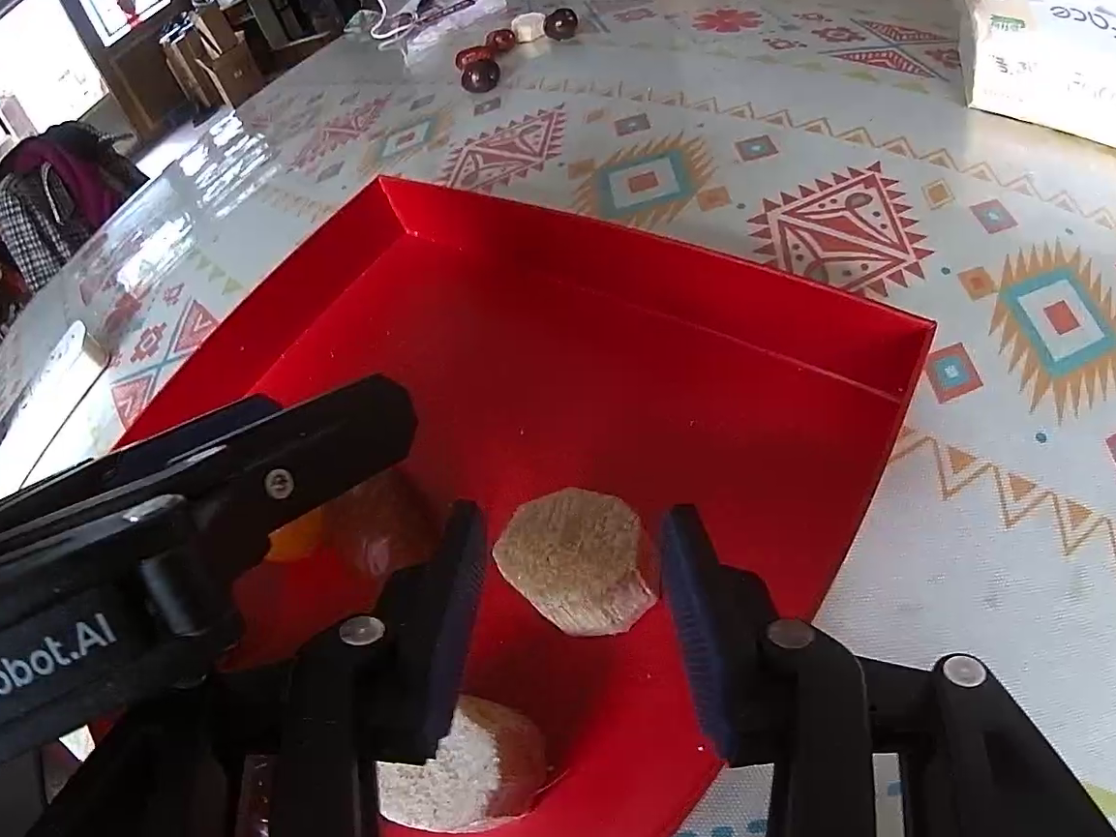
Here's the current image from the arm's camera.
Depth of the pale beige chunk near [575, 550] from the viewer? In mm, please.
129
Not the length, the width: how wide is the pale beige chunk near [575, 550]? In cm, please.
3.8
